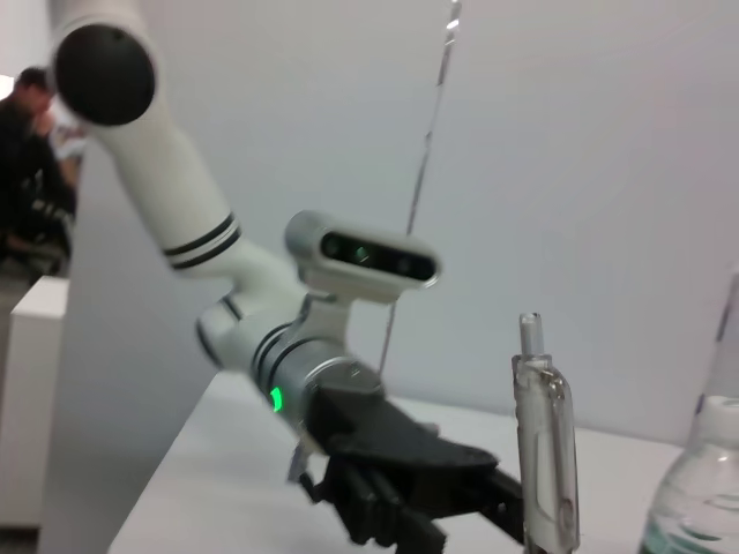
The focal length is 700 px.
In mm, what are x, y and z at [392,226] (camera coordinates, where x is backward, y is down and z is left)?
(-842, -63, -18)

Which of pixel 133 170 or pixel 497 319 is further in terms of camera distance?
pixel 497 319

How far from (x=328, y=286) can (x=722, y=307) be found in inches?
24.02

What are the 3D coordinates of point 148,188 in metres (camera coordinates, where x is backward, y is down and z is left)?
(-0.492, -0.063, 0.160)

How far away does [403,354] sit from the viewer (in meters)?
0.876

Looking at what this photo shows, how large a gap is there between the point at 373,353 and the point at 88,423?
36.7 centimetres

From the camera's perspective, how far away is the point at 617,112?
81.6 cm

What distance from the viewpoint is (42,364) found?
1.234 meters

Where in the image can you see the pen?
[543, 451]

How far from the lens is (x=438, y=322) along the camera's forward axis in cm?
86.7

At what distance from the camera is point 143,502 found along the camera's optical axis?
1.703 ft

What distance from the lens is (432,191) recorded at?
0.833m

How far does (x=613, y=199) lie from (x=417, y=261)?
473mm

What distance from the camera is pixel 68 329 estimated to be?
0.855 meters

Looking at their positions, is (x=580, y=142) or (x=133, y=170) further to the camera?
(x=580, y=142)

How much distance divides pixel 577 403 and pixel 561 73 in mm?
404

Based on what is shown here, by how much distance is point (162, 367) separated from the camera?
2.848 feet

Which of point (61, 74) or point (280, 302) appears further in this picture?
point (280, 302)
